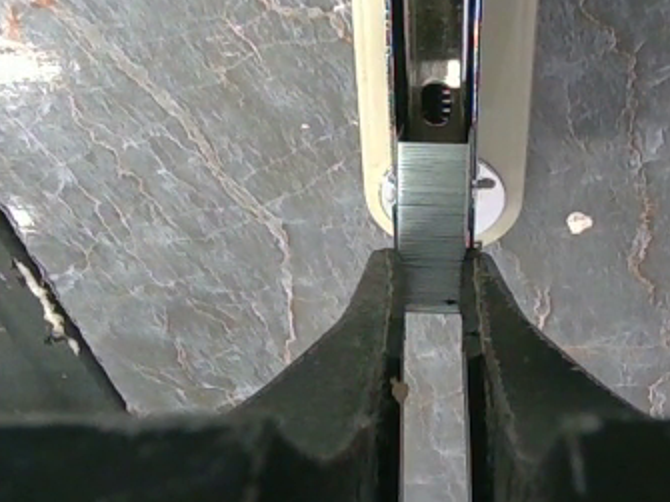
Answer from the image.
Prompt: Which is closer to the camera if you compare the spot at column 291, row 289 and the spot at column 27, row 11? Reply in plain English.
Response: That would be the spot at column 27, row 11.

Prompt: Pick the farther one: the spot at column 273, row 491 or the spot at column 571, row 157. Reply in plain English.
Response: The spot at column 571, row 157 is further.

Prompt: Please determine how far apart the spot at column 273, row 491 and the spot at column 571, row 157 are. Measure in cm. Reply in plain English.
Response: About 14.3 centimeters.

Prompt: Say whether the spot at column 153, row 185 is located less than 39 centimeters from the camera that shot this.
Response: yes

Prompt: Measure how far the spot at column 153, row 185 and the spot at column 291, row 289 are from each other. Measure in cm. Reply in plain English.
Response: Close to 4.8 centimeters.

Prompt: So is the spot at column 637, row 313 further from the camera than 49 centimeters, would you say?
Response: no

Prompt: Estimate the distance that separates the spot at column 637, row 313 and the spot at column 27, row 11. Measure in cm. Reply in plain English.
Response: I'd say 16.6 centimeters.

